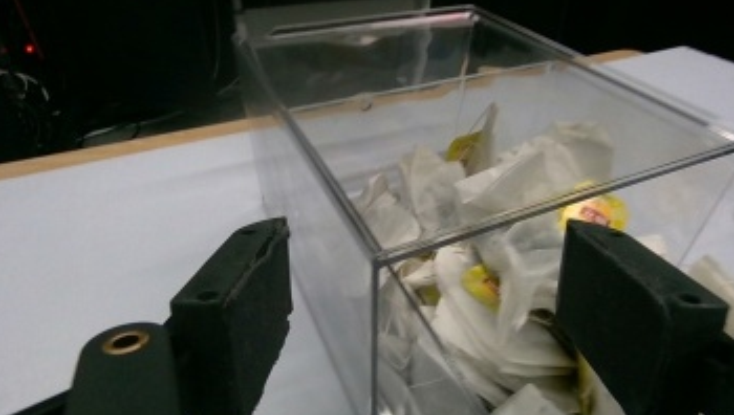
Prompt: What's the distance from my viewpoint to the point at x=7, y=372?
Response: 21.8 cm

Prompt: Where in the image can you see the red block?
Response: I can't tell, because I don't see any red block.

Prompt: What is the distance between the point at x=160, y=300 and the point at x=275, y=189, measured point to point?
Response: 8.8 cm

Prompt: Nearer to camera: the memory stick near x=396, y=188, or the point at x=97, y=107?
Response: I can't answer that: there isn't a memory stick in the photo.

